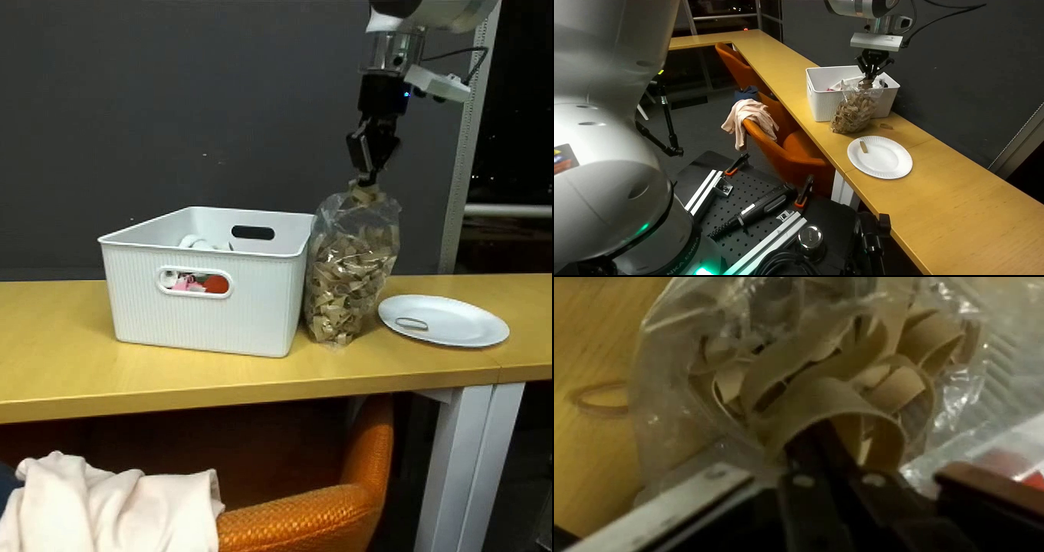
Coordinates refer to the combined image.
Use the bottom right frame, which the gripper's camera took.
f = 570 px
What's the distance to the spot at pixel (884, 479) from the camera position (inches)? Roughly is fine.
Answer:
5 in.
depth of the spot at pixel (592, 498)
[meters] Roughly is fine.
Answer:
0.44 m.
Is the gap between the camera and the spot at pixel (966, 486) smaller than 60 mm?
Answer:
No.
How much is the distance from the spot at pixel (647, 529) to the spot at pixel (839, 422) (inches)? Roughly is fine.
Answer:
3 in.
